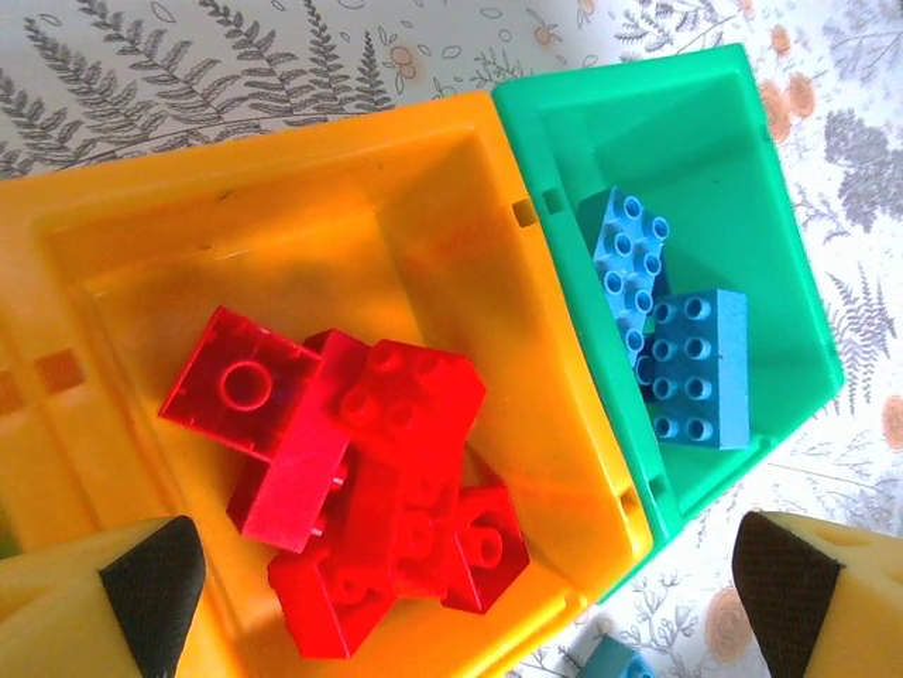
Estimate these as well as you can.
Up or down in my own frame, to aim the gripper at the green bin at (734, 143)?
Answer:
up
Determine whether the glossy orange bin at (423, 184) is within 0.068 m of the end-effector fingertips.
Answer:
no
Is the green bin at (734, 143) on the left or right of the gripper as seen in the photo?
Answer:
right
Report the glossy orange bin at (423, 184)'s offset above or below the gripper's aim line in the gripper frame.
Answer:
up 4.0 cm
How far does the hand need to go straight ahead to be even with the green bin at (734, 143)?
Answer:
15.4 cm
